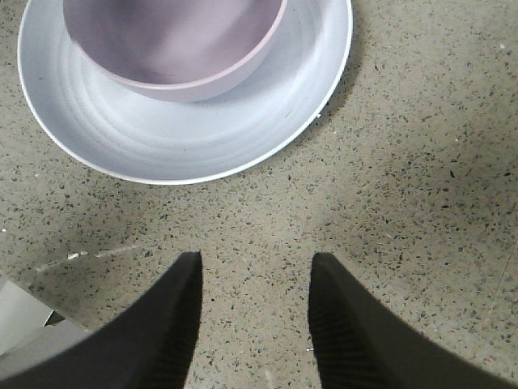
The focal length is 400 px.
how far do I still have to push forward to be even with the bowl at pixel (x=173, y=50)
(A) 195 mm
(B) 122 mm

(A) 195 mm

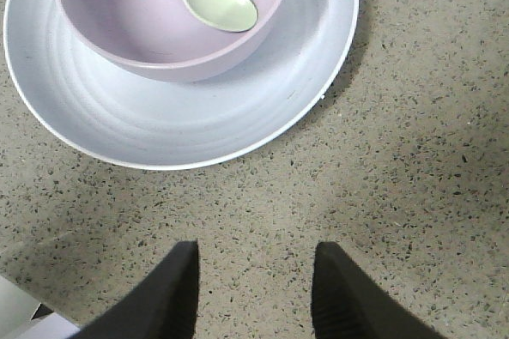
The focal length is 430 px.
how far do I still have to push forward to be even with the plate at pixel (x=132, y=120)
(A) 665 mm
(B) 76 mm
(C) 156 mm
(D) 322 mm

(C) 156 mm

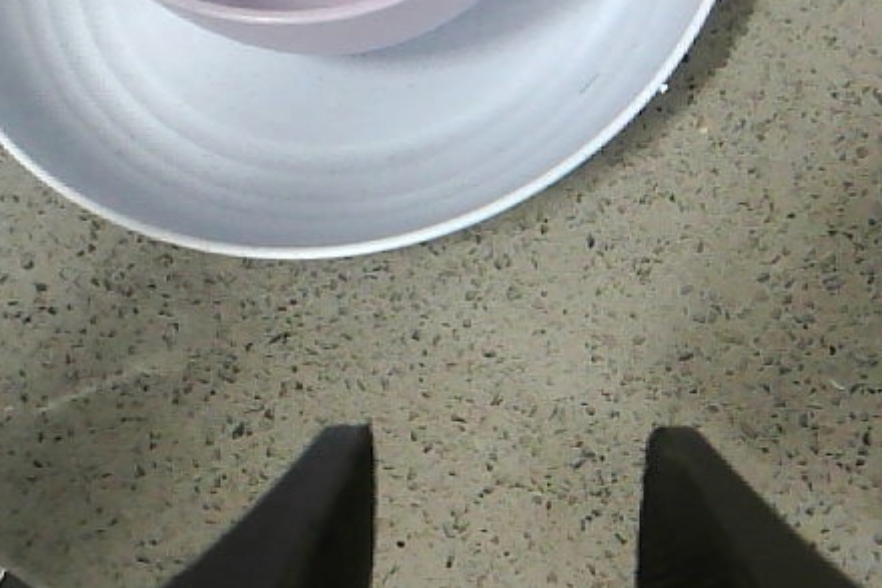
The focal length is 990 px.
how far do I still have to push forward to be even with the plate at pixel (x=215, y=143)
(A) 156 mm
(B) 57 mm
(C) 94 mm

(A) 156 mm

